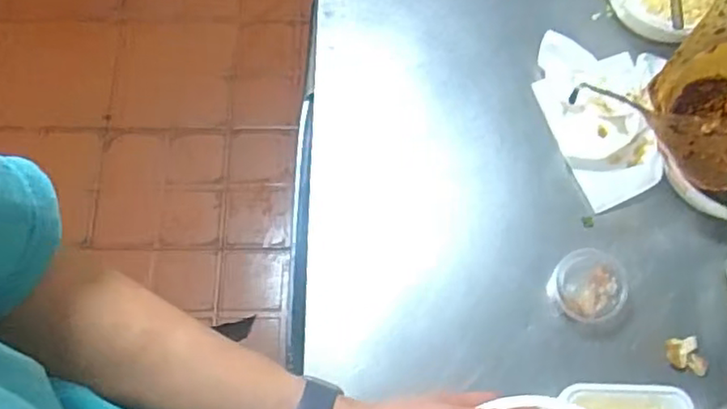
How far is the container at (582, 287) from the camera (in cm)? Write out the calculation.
Opposite edges: (546, 287), (628, 287)
Actual size: about 8.1 cm
Apparent size = 628 - 546 = 82 px
Focal length: about 650 px
Depth = focal length * actual size / apparent size = 650 * 8.1 / 82 = 64.2 cm
